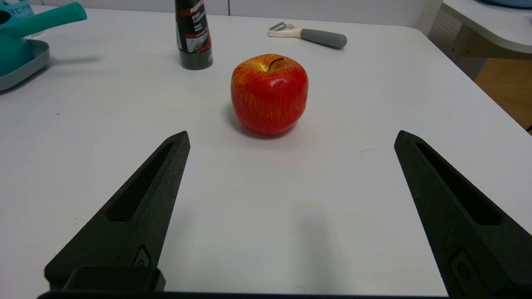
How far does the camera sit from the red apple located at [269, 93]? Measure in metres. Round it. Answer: 0.24 metres
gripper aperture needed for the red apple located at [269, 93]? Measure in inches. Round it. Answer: 3 inches
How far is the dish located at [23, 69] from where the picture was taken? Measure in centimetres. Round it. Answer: 33 centimetres
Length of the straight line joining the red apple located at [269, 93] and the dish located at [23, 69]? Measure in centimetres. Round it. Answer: 32 centimetres
